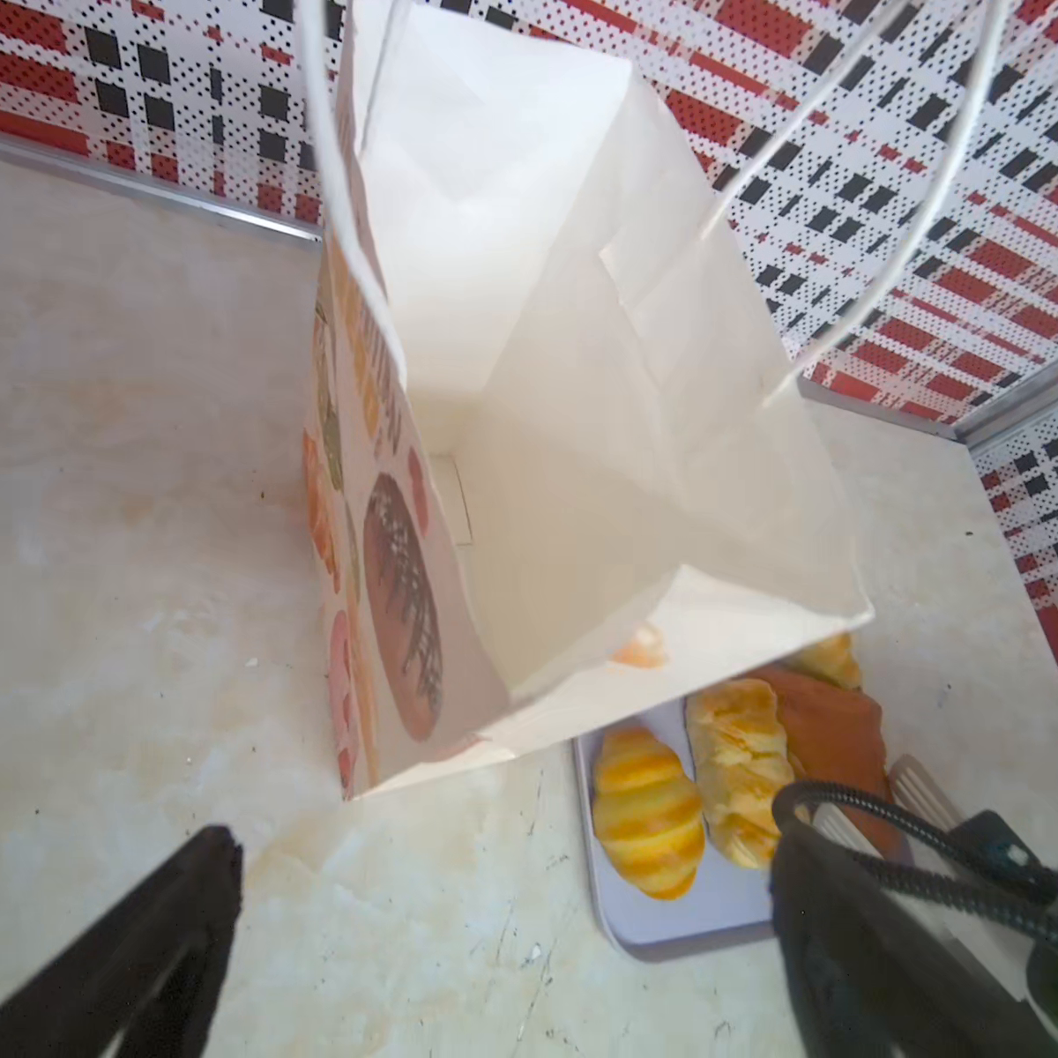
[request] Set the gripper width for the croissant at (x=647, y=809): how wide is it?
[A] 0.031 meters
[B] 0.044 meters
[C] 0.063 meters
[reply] [C]
